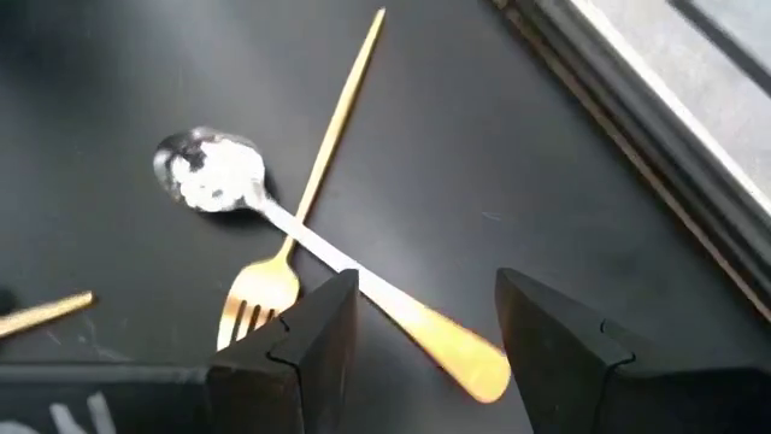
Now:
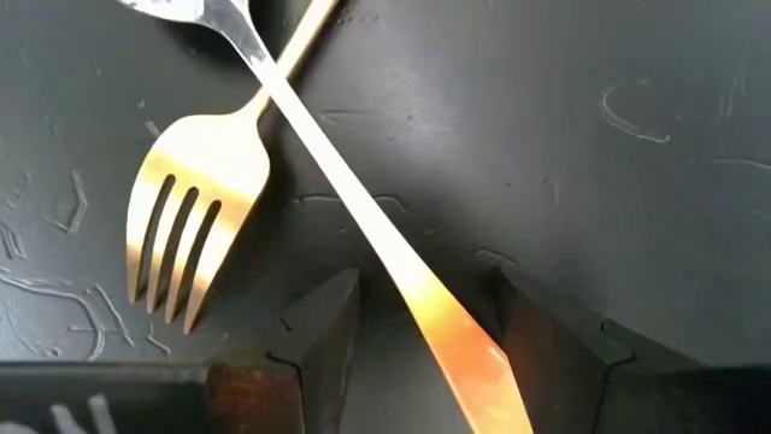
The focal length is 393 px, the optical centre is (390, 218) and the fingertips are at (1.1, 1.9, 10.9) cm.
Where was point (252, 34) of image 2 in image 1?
[275, 206]
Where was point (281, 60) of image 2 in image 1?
[297, 214]
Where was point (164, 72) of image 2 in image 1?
[224, 248]
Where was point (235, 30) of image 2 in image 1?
[263, 206]
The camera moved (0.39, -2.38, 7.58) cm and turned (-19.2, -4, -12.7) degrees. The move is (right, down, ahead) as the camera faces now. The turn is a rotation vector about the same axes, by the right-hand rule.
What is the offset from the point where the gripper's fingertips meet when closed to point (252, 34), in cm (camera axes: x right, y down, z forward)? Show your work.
Same point in image 1: (275, 206)
Lens distortion: small
Without the rotation = (275, 206) rotated by (19.2, 4, 12.7) degrees = (317, 46)
Shift in x = 317 - 252 = 65 px
Pixels from centre = 317 - 390 = -73 px
Depth = (focal length * move right - pixels from centre * move ahead) / shift = (393 * 0.39 - (-73) * 7.58) / 65 = (153.27 - (-553.34)) / 65 = 706.61 / 65 = 10.9 cm
Right of the camera = (x - centre x) * depth / focal length = (252 - 390) * 10.9 / 393 = -3.8 cm
Down from the camera = (y - centre y) * depth / focal length = (34 - 218) * 10.9 / 393 = -5.1 cm
Offset = (right, down, depth) - fingertips = (-3.8, -5.1, 10.9) - (1.1, 1.9, 10.9) = (-4.9, -7.0, 0.0) cm
Between the fingers? no
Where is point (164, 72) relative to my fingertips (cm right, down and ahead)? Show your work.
Same point in image 1: (224, 248)
Lens distortion: small
Without the rotation = (224, 248) rotated by (19.2, 4, 12.7) degrees = (261, 80)
Shift in x = 261 - 164 = 97 px
Pixels from centre = 261 - 390 = -129 px
Depth = (focal length * move right - pixels from centre * move ahead) / shift = (393 * 0.39 - (-129) * 7.58) / 97 = (153.27 - (-977.82)) / 97 = 1131.09 / 97 = 11.7 cm
Right of the camera: about -6.9 cm
Down from the camera: about -4.4 cm
Offset = (right, down, depth) - fingertips = (-6.9, -4.4, 11.7) - (1.1, 1.9, 10.9) = (-8.0, -6.3, 0.8) cm
Between the fingers? no
